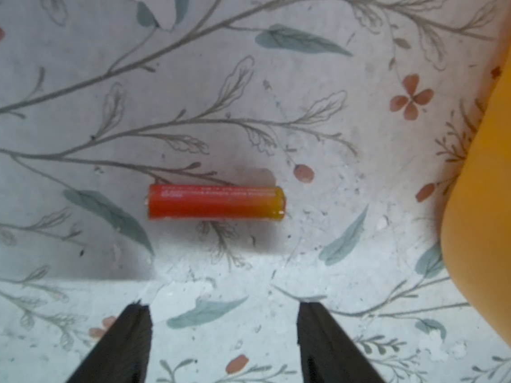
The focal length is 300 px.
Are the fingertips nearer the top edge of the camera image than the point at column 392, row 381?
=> Yes.
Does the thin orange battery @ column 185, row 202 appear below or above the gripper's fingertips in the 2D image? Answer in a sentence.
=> The thin orange battery @ column 185, row 202 appears above the gripper's fingertips in the 2D image.
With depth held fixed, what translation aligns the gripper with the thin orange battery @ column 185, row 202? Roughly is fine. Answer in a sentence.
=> You'd go 0.01 metres left and 0.03 metres up.
